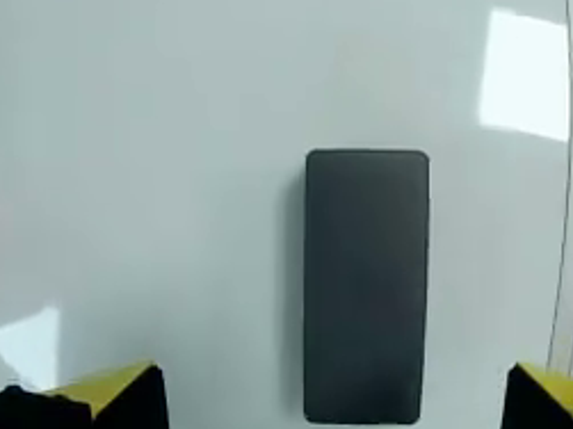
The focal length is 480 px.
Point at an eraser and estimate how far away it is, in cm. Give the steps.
Location: (366, 254)
Edges: (305, 285), (426, 287)
Span in the image = sqrt((426 - 305)^2 + (287 - 285)^2) = 121 px
Actual span: about 4.7 cm
Depth = focal length * actual span / span in the image = 480 * 4.7 / 121 = 18.6 cm
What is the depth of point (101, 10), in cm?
23.4
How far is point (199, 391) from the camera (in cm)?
22.2
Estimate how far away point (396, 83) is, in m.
0.217
